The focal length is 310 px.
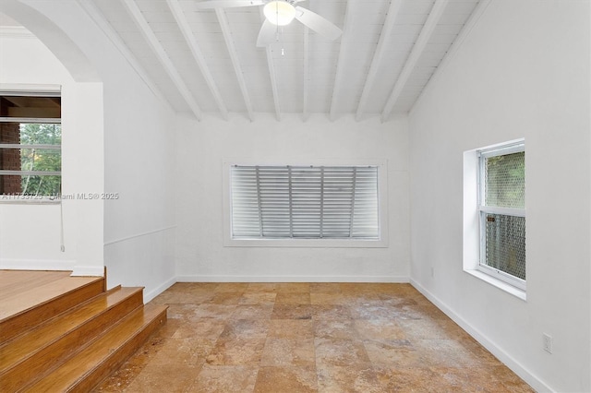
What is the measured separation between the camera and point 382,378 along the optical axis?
2.34 meters

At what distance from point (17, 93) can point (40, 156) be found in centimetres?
75

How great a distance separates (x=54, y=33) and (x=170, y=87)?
65.0 inches

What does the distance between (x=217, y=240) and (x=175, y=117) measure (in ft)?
6.69

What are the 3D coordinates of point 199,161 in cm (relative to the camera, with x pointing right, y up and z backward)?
(-152, 55, -491)

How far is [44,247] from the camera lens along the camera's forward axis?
3.53m

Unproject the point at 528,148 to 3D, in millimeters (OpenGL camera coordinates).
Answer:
(1722, 351, -2289)

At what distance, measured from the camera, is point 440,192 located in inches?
147

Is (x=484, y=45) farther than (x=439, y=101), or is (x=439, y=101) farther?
(x=439, y=101)

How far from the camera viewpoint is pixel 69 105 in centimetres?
343

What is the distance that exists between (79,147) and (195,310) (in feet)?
7.13

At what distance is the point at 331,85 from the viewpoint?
4.16 metres

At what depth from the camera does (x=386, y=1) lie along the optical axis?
9.34 feet

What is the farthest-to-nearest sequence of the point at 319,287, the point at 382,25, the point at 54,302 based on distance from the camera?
the point at 319,287
the point at 382,25
the point at 54,302

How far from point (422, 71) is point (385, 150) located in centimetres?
136

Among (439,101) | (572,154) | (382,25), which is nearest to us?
(572,154)

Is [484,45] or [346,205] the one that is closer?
[484,45]

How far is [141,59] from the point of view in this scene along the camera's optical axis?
363 centimetres

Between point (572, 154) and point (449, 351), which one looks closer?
point (572, 154)

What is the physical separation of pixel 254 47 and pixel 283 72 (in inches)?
20.6

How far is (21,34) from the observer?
345 cm

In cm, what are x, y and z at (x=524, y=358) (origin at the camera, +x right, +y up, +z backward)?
(173, -123, -234)

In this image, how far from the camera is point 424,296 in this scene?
4.22 m
